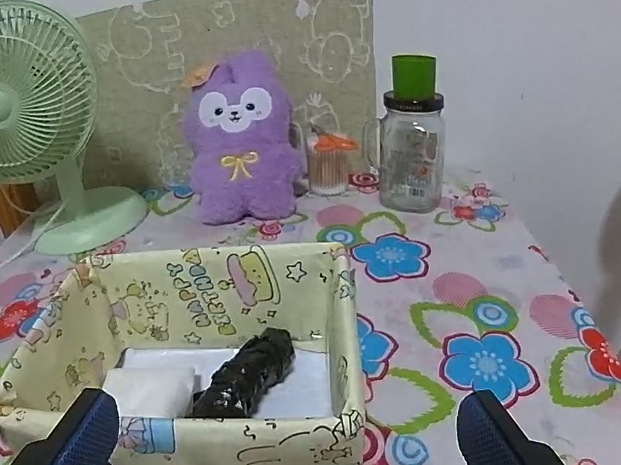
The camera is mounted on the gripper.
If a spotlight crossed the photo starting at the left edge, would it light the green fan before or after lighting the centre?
before
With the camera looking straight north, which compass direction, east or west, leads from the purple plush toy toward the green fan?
west
